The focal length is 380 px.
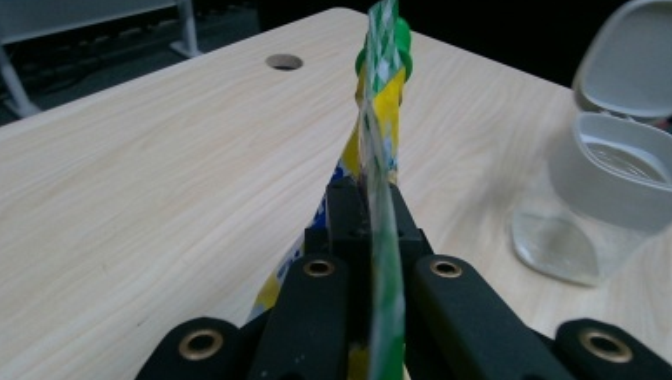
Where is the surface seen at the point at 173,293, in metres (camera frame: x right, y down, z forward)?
(-0.107, 0.068, 0.247)

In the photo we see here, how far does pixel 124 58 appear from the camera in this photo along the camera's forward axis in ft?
5.960

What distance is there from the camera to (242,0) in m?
2.403

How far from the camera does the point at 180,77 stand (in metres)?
0.442

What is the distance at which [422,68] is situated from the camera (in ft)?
1.736

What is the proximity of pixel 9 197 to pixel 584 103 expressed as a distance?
1.455 ft

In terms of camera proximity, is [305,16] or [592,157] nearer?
[592,157]

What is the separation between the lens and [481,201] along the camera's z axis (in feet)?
1.142

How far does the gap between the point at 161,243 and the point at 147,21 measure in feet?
7.347

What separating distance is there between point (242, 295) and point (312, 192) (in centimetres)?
11.1

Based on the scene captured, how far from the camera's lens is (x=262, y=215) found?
0.997 ft

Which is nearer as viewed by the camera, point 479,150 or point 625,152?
point 625,152

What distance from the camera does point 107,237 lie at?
0.270 metres

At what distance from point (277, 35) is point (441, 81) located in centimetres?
24.7

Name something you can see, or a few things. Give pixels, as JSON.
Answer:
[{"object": "green cap", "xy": [401, 39]}]

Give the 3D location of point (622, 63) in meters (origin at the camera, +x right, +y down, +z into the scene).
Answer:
(0.202, -0.089, 0.269)

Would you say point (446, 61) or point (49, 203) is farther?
point (446, 61)

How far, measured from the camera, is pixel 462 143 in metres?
0.410
